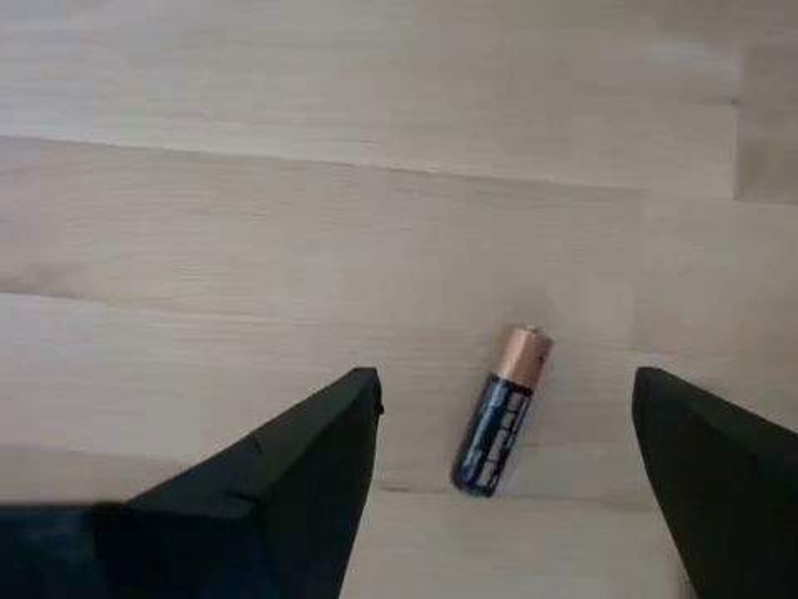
### Does a rightward nudge carry the copper-topped battery at 529,343 away from the centre or toward the centre of the image?
Options: away from the centre | toward the centre
away from the centre

### If the goal is to get the copper-topped battery at 529,343 farther from the photo's vertical midline, should I tap its right or left side?
Options: left | right
left

